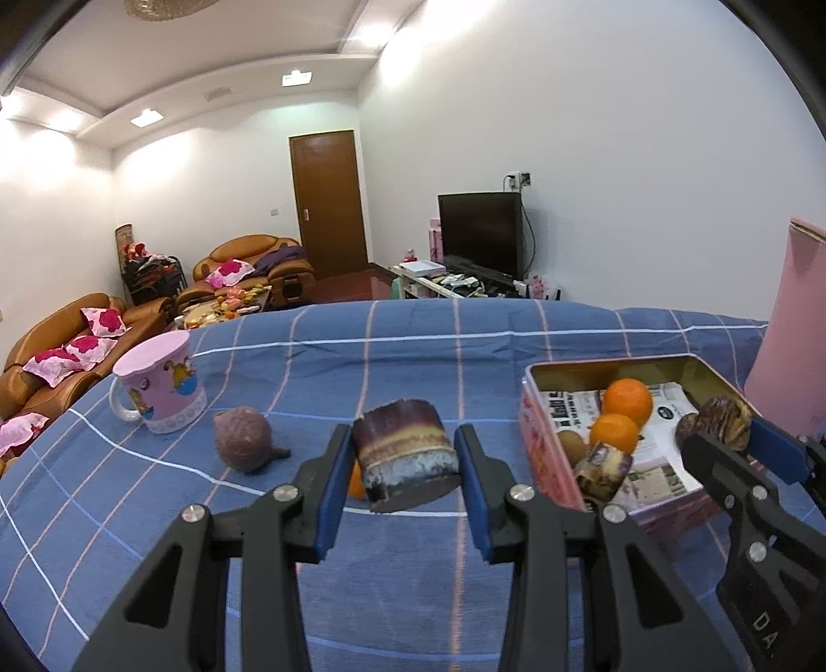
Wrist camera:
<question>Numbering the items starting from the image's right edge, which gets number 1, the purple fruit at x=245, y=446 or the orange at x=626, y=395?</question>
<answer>the orange</answer>
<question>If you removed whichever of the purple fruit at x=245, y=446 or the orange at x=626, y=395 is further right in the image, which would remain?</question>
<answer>the purple fruit</answer>
